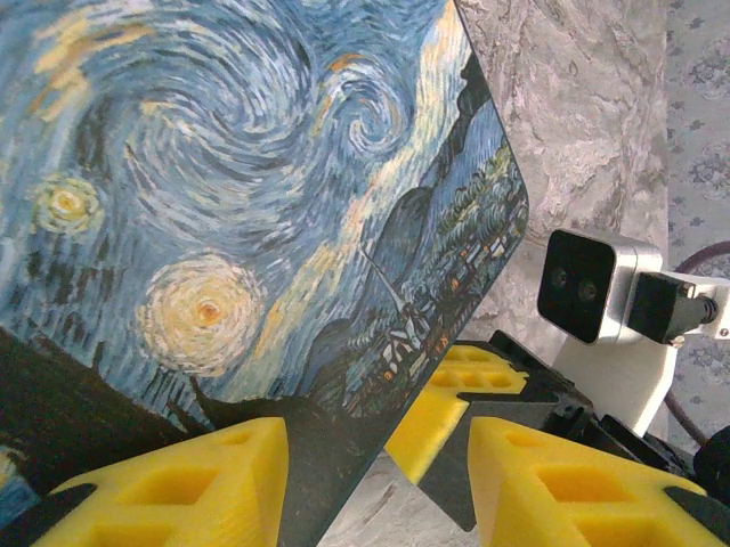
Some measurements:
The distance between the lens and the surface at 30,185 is 2.6 in.
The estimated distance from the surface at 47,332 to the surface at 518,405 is 5.3 in.
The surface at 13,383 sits 2.6 in from the camera.
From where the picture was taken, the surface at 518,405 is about 6.0 in away.
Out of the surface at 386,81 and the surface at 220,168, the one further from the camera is the surface at 386,81.
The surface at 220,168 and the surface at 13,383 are 1.9 in apart.
